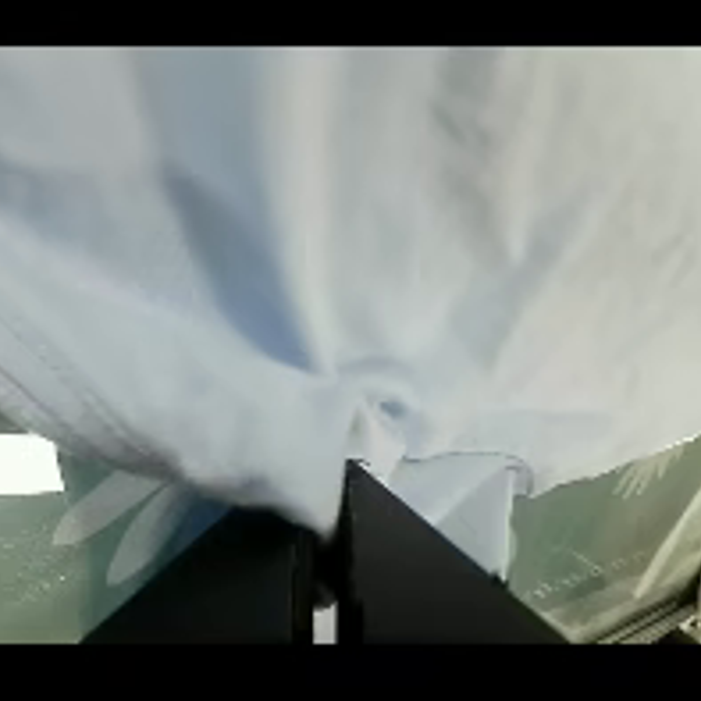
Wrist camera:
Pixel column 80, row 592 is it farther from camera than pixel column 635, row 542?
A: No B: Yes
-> A
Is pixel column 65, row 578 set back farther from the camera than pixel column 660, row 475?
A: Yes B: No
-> B
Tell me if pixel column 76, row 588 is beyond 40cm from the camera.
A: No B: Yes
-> A
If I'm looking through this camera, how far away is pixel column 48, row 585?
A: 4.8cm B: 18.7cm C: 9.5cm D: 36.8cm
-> B
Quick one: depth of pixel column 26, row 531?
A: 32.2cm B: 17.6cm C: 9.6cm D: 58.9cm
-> B
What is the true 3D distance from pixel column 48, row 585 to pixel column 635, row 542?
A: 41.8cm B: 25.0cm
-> A
